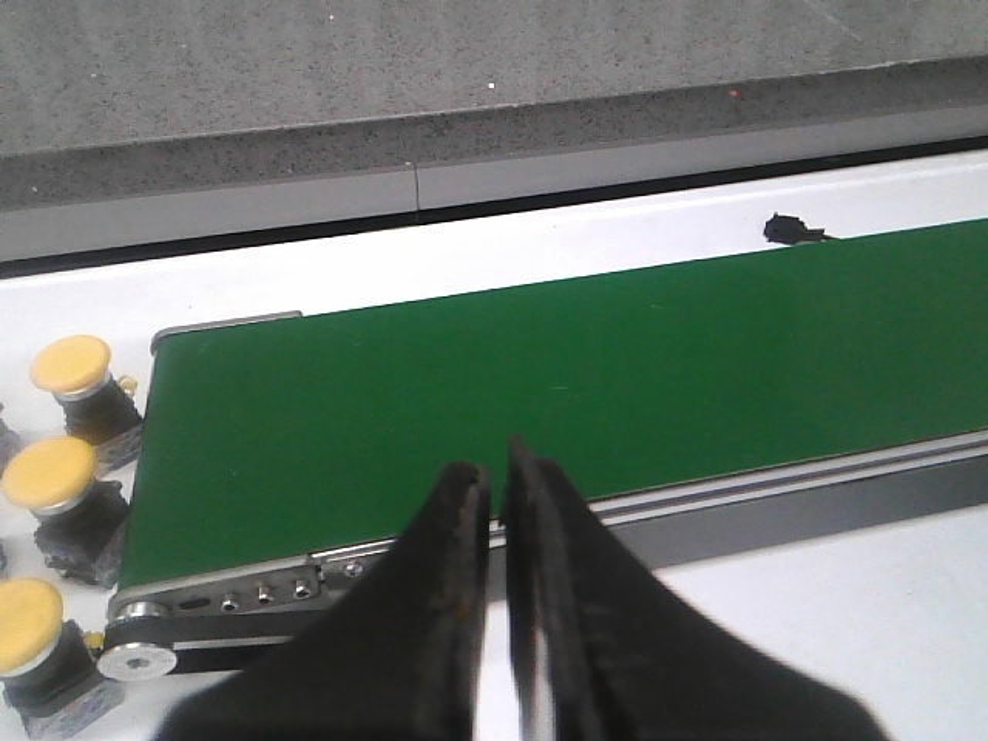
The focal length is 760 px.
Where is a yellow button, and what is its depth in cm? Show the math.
Position in the image: (73, 363)
Edges: (33, 364), (107, 364)
Size in pixels = 107 - 33 = 74 px
True size ~ 3.7 cm
Distance = focal length * true size / size in pixels = 760 * 3.7 / 74 = 38.0 cm
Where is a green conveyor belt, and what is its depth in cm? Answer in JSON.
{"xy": [300, 436], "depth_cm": 36.0}
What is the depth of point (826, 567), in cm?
38.4
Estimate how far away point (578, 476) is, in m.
0.343
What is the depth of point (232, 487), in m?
0.339
